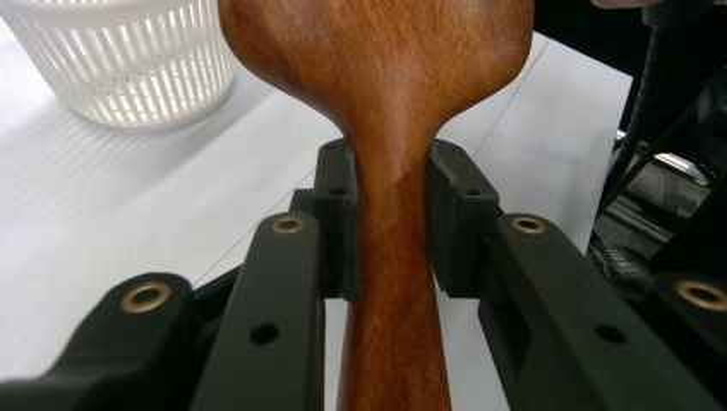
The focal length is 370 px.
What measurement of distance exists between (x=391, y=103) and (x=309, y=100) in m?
0.024

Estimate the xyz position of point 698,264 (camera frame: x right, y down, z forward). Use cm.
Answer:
(30.3, 5.4, 33.1)

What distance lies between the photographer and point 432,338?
96mm

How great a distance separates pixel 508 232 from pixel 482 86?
0.056m

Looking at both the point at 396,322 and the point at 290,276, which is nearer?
the point at 290,276

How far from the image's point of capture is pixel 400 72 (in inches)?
4.11

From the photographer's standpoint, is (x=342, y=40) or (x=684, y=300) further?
(x=342, y=40)

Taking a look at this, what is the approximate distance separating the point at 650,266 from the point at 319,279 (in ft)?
1.352

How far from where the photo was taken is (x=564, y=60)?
429 millimetres

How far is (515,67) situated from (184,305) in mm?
112

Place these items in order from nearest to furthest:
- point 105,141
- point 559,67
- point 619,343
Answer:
point 619,343 < point 105,141 < point 559,67

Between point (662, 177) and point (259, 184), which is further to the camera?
point (662, 177)

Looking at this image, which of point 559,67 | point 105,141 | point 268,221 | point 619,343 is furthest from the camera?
point 559,67

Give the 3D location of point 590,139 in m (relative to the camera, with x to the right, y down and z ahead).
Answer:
(0.220, -0.063, 0.355)

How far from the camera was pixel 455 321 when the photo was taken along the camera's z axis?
0.226m

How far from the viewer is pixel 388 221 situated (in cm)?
10.1

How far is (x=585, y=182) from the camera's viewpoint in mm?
319

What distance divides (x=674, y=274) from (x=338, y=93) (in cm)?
8.7

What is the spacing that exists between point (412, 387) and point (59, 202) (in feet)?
0.767

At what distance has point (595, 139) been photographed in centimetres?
35.6

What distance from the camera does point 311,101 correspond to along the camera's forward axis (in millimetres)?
109

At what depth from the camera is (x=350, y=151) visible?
0.358ft

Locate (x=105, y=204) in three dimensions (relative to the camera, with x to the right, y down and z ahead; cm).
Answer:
(-15.5, 0.0, 22.3)
